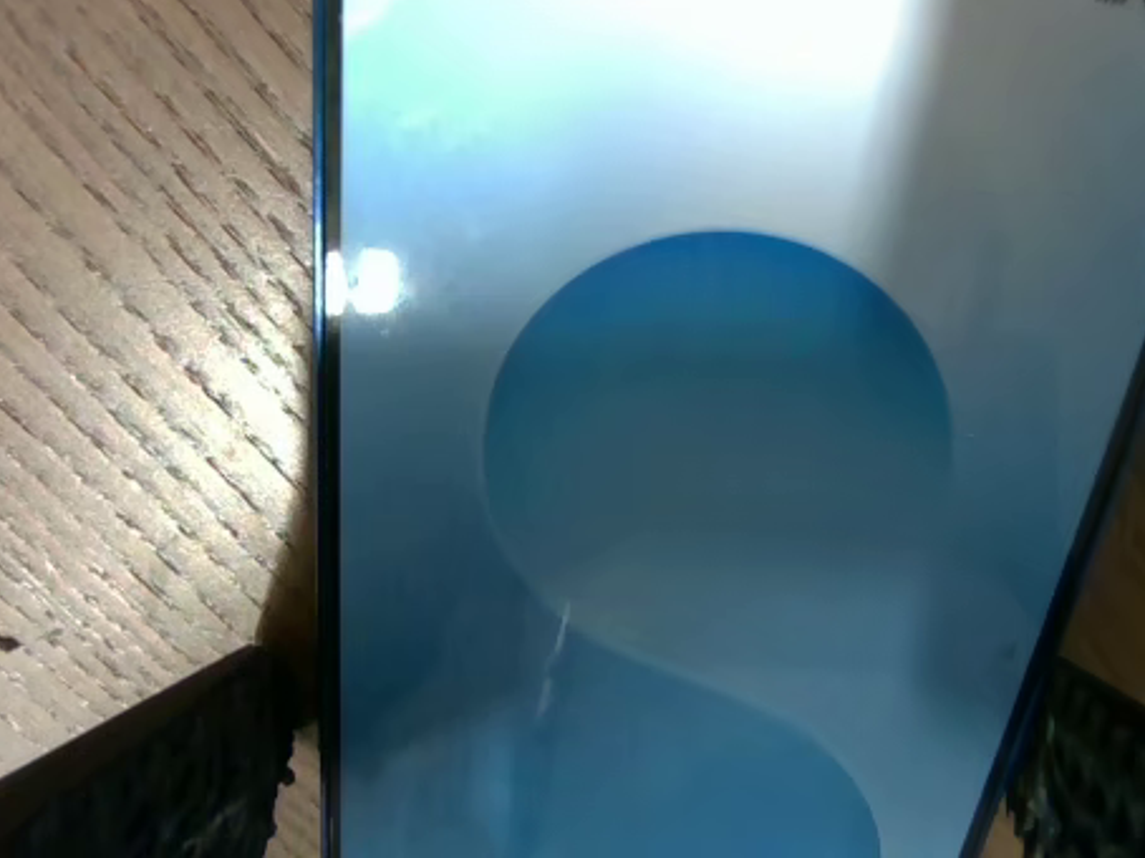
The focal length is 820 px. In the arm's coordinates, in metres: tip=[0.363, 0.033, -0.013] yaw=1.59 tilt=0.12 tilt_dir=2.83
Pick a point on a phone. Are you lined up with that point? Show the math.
Phone: at (770, 203)
Where the gripper would land: (648, 694)
Gap right in the picture ~ 0.011 m
Gap up in the picture ~ 0.056 m
Picture right, in the arm's axes = (cos(yaw), sin(yaw)) = (cos(1.59), sin(1.59)) = (-0.019, 1.000)
Picture up, in the arm's axes = (-sin(yaw), cos(yaw)) = (-1.000, -0.019)
Move = gap right * picture right + gap up * picture up = 0.011 * (-0.019, 1.000) + 0.056 * (-1.000, -0.019) = (-0.056, 0.010) m
New position = tip + move = (0.363, 0.033) + (-0.056, 0.010) = (0.307, 0.043) m
Length of the move = sqrt((-0.056)**2 + 0.010**2) = 0.057 m
Lined up (within 0.02 m)? 0.057 >= 0.02, so no
